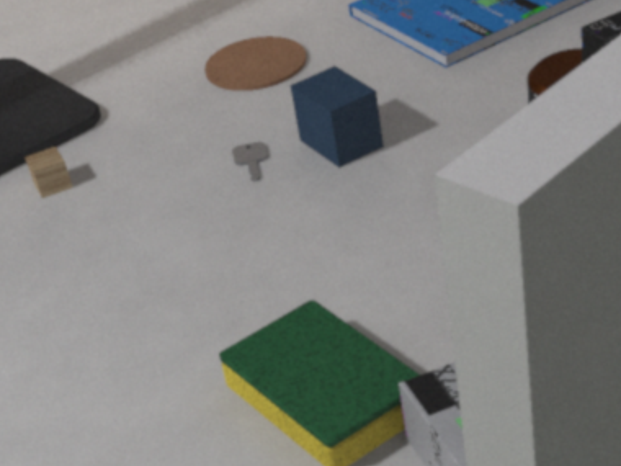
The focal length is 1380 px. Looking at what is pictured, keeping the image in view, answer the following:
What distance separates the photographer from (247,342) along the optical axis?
0.854 meters

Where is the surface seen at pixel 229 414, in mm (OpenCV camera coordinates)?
(-50, 111, 843)

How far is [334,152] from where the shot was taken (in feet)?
3.448

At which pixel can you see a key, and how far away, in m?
(250, 157), 1.080 m

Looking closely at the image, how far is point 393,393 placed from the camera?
2.610 feet

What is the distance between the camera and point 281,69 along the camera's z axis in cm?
118.7

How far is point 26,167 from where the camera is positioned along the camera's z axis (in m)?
1.123

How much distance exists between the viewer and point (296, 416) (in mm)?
792

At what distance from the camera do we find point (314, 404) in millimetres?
798

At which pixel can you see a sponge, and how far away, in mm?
(321,383), 812 mm

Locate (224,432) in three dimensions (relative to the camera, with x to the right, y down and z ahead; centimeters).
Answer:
(-5.2, 12.0, 83.0)

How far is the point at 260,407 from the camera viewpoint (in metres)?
0.831
